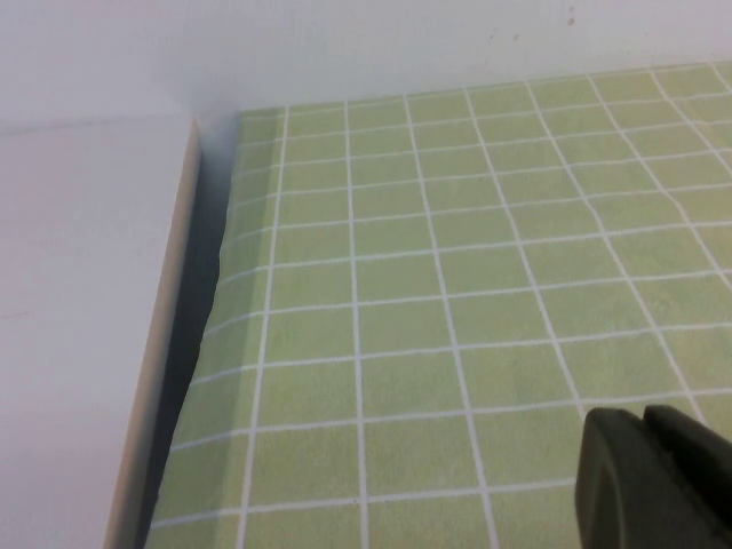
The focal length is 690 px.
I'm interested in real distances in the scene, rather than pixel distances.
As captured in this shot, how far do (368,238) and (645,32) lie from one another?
31.3cm

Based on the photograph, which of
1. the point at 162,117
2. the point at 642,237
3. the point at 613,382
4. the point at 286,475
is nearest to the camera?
the point at 286,475

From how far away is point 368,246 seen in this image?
1.389 feet

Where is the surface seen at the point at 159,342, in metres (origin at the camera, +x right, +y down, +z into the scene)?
(-0.112, 0.032, 0.383)

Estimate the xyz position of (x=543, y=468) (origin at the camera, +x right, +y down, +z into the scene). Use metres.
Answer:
(0.076, 0.077, 0.291)

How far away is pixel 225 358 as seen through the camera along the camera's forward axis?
35.9 cm

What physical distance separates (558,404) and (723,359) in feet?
0.275

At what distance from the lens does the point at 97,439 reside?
32.4 centimetres

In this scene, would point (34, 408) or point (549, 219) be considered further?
point (549, 219)

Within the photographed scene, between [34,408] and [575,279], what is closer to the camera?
[34,408]

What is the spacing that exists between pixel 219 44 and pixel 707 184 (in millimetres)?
372

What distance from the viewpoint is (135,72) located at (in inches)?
22.17

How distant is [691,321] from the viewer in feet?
1.147

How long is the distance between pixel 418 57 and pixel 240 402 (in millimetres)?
352

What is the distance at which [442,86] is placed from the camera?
0.584 meters

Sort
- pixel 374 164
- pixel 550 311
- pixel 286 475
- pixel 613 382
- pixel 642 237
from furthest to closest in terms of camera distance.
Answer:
pixel 374 164 → pixel 642 237 → pixel 550 311 → pixel 613 382 → pixel 286 475

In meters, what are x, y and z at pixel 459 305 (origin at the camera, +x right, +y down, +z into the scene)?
(0.053, 0.012, 0.374)

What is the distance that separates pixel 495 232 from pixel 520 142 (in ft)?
0.379

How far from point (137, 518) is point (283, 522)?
0.077 m

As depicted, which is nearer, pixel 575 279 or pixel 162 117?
pixel 575 279

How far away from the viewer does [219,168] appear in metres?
0.622

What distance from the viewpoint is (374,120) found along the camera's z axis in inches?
21.84

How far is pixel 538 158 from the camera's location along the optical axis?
486 mm
